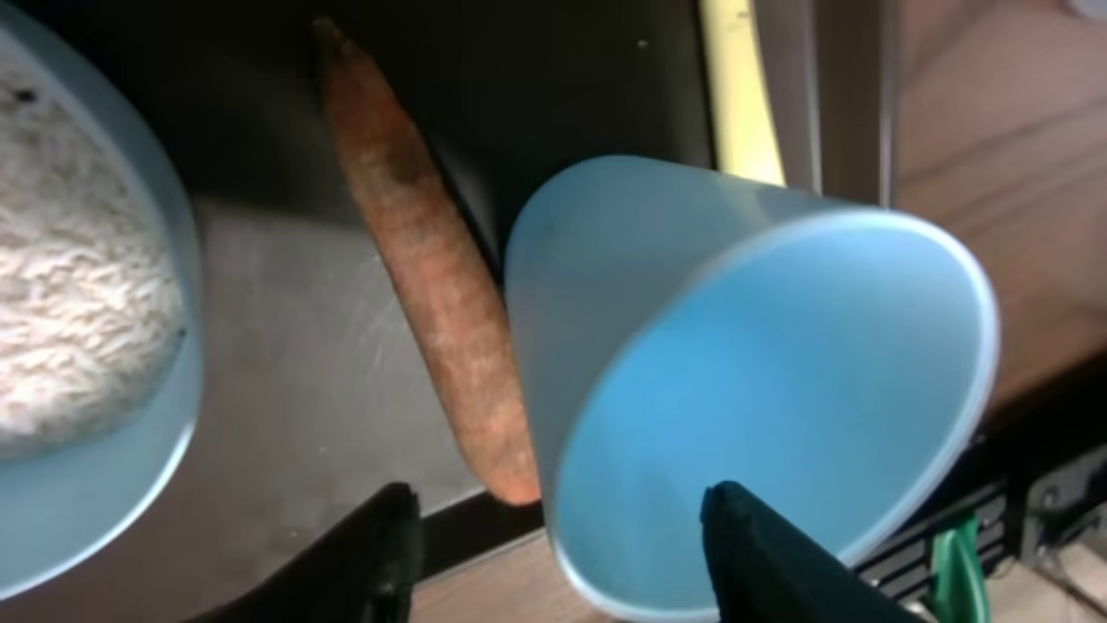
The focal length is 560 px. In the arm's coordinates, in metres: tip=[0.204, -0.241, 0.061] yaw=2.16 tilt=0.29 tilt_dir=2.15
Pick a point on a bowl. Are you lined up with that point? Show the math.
Bowl: at (78, 492)
Where the gripper would land: (552, 511)
Gap right in the image ≈ -0.088 m
Gap up in the image ≈ -0.011 m, after correcting for the viewing angle (in raw pixels, the point is above the landing spot)
Image right, in the arm's axes = (cos(yaw), sin(yaw)) = (cos(2.16), sin(2.16)) = (-0.556, 0.831)
Image up, in the arm's axes = (-sin(yaw), cos(yaw)) = (-0.831, -0.556)
Move = gap right * image right + gap up * image up = -0.088 * (-0.556, 0.831) + (-0.011) * (-0.831, -0.556) = (0.058, -0.067) m
New position = tip + move = (0.204, -0.241) + (0.058, -0.067) = (0.262, -0.308) m
Distance to move = sqrt(0.058^2 + (-0.067)^2) = 0.089 m
Lined up (within 0.02 m)? 0.089 >= 0.02, so no
